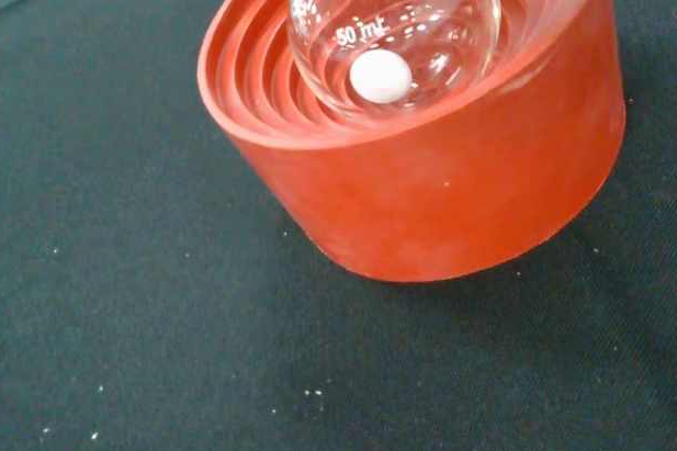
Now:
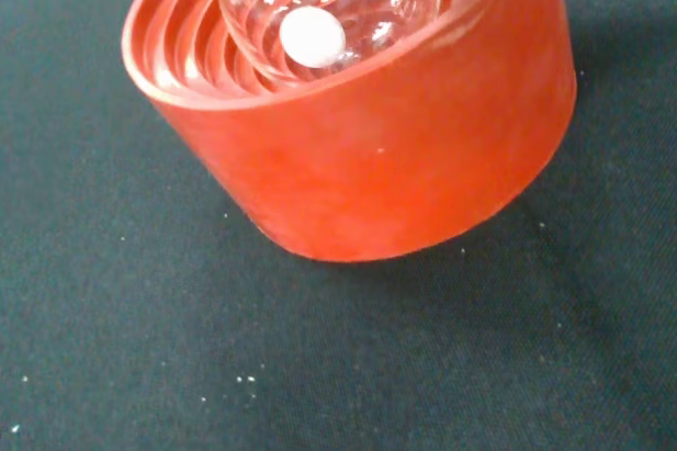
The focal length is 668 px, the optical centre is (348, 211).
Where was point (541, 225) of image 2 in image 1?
[595, 250]
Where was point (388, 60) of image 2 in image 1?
[460, 106]
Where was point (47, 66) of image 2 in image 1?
[101, 82]
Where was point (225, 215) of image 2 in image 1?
[285, 233]
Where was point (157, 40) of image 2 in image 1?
[229, 73]
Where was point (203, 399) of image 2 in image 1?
[274, 411]
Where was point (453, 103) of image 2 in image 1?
[516, 141]
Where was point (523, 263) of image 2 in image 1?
[578, 288]
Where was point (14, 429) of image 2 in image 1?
[93, 436]
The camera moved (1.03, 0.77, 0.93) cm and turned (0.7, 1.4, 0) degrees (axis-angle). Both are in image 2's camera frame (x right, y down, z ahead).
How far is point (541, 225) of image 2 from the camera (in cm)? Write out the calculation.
Same point in image 1: (595, 250)
Lens distortion: small
Corrected for the turn = (595, 250) rotated by (-0.7, -1.4, 0) degrees = (577, 258)
Shift in x = 577 − 541 = 36 px
Pixels from centre = 577 − 348 = 229 px
Depth = (focal length × move right − pixels from centre × move ahead) / shift = (668 × 1.03 − 229 × 0.93) / 36 = (688.04 − 212.97) / 36 = 475.07 / 36 = 13.2 cm
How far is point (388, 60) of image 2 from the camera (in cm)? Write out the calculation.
Same point in image 1: (460, 106)
Lens distortion: small
Corrected for the turn = (460, 106) rotated by (-0.7, -1.4, 0) degrees = (443, 115)
Shift in x = 443 − 388 = 55 px
Pixels from centre = 443 − 348 = 95 px
Depth = (focal length × move right − pixels from centre × move ahead) / shift = (668 × 1.03 − 95 × 0.93) / 55 = (688.04 − 88.35) / 55 = 599.69 / 55 = 10.9 cm
